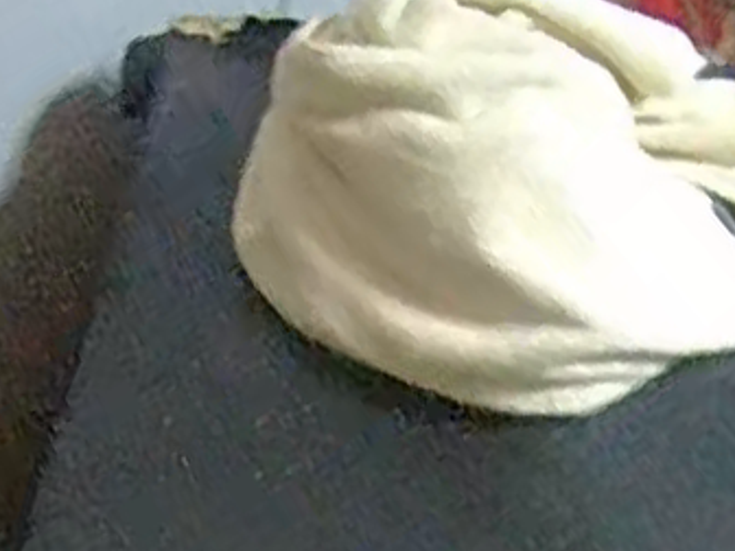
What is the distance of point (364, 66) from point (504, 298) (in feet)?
0.280

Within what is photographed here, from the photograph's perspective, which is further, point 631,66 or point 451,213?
point 631,66

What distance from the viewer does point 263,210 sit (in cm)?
45.3

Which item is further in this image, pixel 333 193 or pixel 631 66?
pixel 631 66

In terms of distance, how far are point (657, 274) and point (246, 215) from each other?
14.2 centimetres

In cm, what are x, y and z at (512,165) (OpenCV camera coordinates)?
(4.5, -3.5, 40.6)

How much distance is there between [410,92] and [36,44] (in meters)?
0.272

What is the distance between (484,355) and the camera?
0.411 meters

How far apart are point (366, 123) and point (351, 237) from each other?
0.039 meters

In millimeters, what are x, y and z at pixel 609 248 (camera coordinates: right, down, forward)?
(77, -9, 423)

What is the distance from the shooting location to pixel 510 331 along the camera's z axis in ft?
1.343

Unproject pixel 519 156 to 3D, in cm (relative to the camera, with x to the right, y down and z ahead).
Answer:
(4.7, -3.7, 40.6)

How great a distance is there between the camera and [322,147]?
0.424 metres

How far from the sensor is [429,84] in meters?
0.413

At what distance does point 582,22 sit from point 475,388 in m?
0.146

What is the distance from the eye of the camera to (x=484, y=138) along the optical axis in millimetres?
403

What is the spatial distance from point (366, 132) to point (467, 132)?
0.032 m

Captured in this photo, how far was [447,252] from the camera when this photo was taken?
1.344ft

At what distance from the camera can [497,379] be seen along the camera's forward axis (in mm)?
414

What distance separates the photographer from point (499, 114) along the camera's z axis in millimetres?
407
